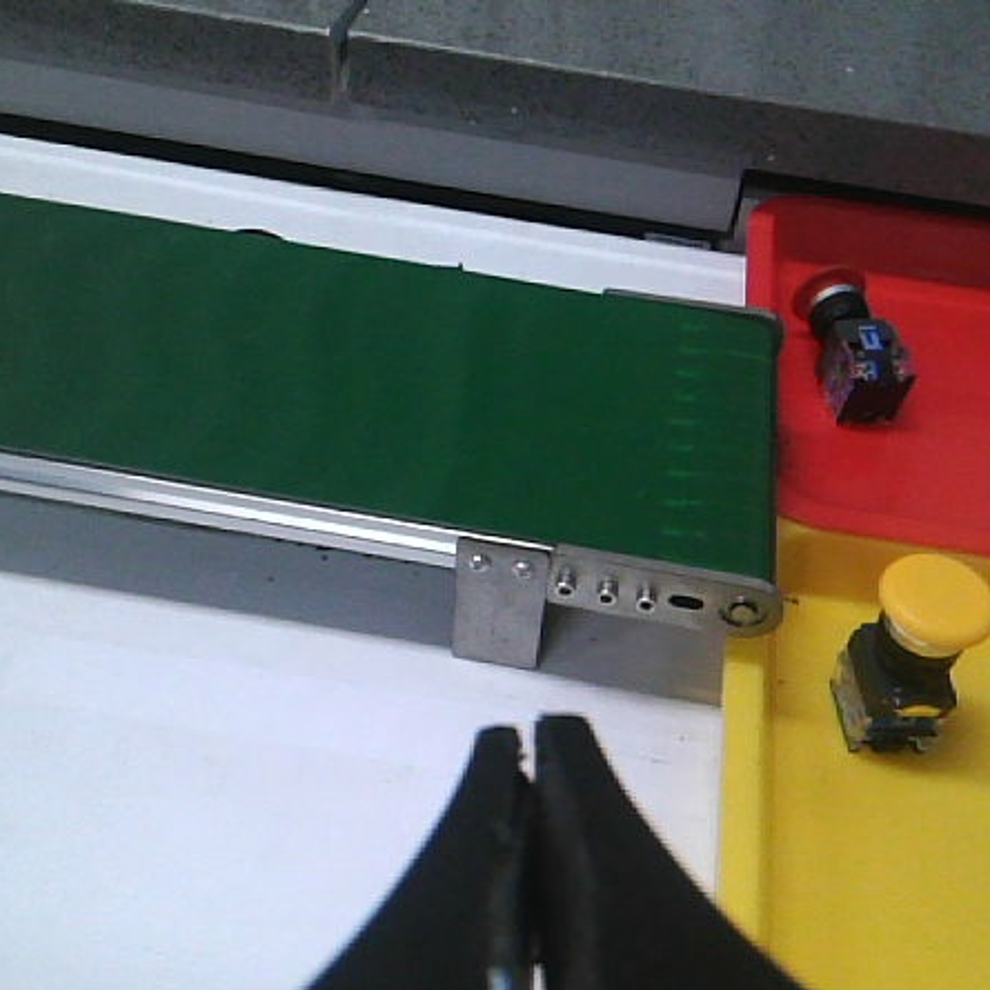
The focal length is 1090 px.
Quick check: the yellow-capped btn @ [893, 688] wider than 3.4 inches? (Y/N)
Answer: N.
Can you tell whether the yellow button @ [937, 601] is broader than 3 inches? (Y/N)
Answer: N.
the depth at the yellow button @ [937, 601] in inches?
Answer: 14.1 inches.
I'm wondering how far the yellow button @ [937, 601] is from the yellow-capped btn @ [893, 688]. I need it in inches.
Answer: 1.5 inches.
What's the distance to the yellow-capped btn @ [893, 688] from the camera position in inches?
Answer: 14.9 inches.
